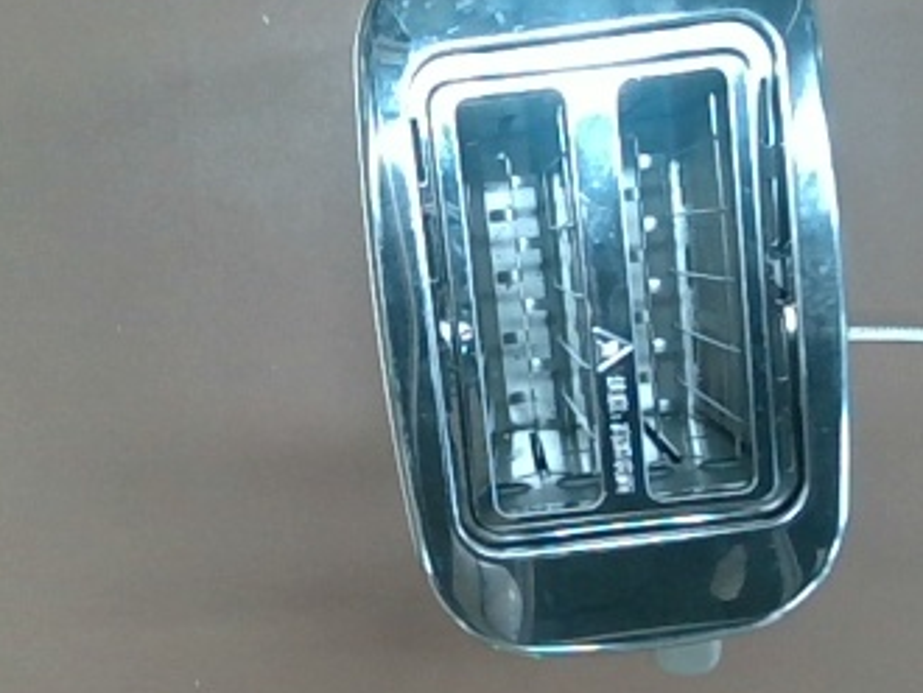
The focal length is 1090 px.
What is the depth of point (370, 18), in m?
0.349
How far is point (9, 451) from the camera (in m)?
0.560
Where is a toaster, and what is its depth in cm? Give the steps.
Position in the image: (602, 272)
Edges: (376, 311), (840, 265)
Apparent span = √((840 − 376)² + (311 − 265)²) = 466 px
Real span ≈ 15.4 cm
Depth = focal length × real span / apparent span = 1090 × 15.4 / 466 = 36.0 cm
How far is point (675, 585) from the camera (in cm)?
37.1
